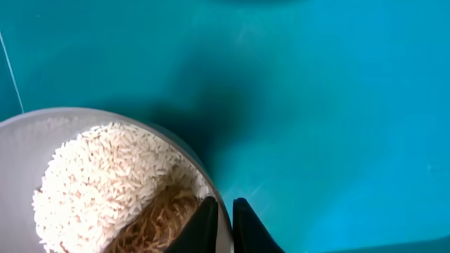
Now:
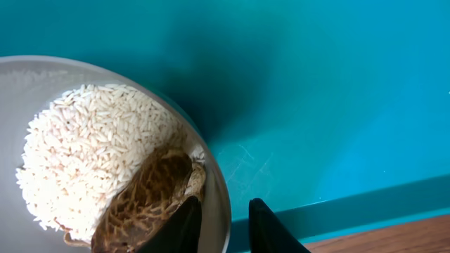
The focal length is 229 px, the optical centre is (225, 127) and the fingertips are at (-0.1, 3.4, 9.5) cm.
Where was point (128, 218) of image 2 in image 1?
[134, 250]
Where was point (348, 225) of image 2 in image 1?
out of view
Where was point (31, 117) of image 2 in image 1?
[59, 145]
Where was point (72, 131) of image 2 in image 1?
[94, 162]
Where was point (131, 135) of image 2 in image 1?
[147, 172]
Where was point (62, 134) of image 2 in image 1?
[84, 164]
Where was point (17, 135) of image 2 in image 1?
[42, 162]
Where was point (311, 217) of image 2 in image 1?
out of view
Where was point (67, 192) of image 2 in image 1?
[79, 219]
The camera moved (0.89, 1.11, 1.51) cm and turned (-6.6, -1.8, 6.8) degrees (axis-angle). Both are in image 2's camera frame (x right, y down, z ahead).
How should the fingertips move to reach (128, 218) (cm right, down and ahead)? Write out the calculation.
Match in image 1: (134, 250)
Lens distortion: small
Corrected for the turn = (134, 250) rotated by (6.6, 1.8, -6.8) degrees = (160, 225)
Shift in x = 160 - 128 = 32 px
Pixels from centre = 160 - 225 = -65 px
Depth = (focal length · move right - pixels from centre · move ahead) / shift = (229 · 0.89 - (-65) · 1.51) / 32 = (203.81 - (-98.15)) / 32 = 301.96 / 32 = 9.4 cm
Right of the camera = (x - centre x) · depth / focal length = (128 - 225) · 9.4 / 229 = -4.0 cm
Down from the camera = (y - centre y) · depth / focal length = (218 - 127) · 9.4 / 229 = 3.7 cm
From the fingertips = (right, down, depth) - fingertips = (-4.0, 3.7, 9.4) - (-0.1, 3.4, 9.5) = (-3.9, 0.3, -0.1) cm
Would the fingertips close on that exact spot? maybe
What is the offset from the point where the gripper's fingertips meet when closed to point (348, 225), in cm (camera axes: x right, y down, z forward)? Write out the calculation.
Match in image 1: out of view, so can't triangulate
Depth ≈ 12.3 cm
Right of the camera = (x - centre x) · depth / focal length = (348 - 225) · 12.3 / 229 = 6.6 cm
Down from the camera = (y - centre y) · depth / focal length = (225 - 127) · 12.3 / 229 = 5.3 cm
From the fingertips = (right, down, depth) - fingertips = (6.6, 5.3, 12.3) - (-0.1, 3.4, 9.5) = (6.7, 1.9, 2.8) cm
Would the fingertips close on that exact spot? no
